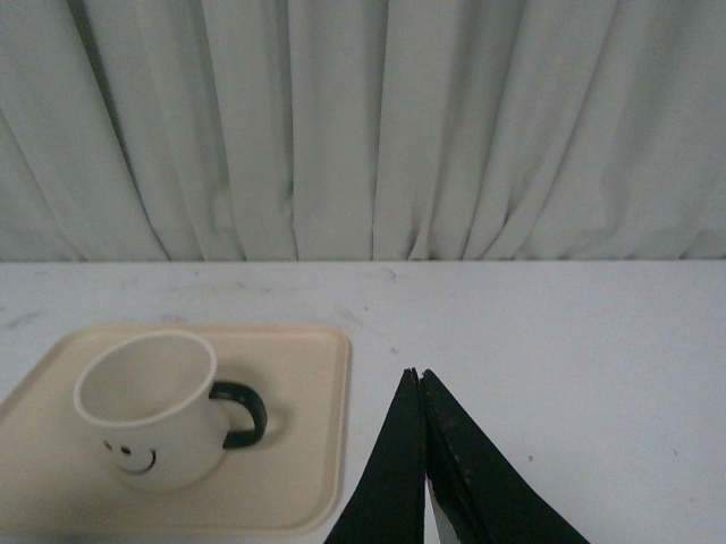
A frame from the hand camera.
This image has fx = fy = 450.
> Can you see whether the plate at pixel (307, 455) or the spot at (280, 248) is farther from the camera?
The spot at (280, 248)
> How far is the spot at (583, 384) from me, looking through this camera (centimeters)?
Around 43 centimeters
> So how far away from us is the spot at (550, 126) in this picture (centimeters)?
Around 48 centimeters
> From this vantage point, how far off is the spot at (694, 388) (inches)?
Around 17 inches
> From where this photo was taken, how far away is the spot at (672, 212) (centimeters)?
Around 55 centimeters
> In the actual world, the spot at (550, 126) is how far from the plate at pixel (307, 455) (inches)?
Around 16 inches
